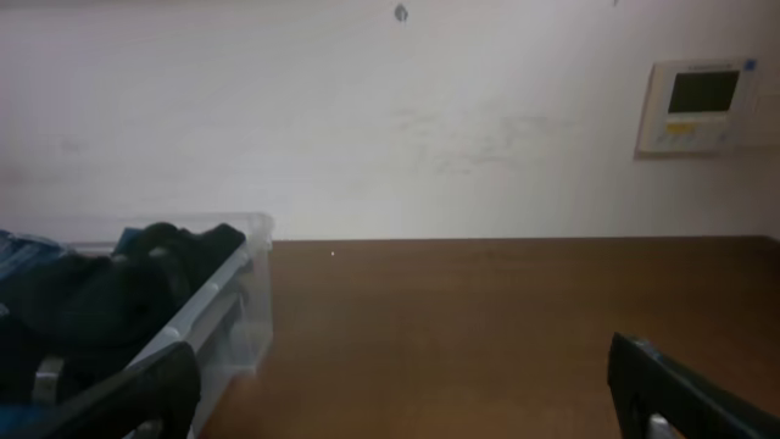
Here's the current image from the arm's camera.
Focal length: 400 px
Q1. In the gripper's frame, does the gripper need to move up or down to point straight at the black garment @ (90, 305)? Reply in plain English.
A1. In the gripper's frame, pointing straight at the black garment @ (90, 305) requires the gripper to move down.

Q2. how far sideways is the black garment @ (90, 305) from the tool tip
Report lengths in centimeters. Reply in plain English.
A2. The arm's lateral step to align the jaws with the black garment @ (90, 305) is 18.7 cm left.

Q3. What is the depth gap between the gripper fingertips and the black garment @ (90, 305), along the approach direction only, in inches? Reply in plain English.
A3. The fingertips would come level with the black garment @ (90, 305) after a forward move of 5.0 in.

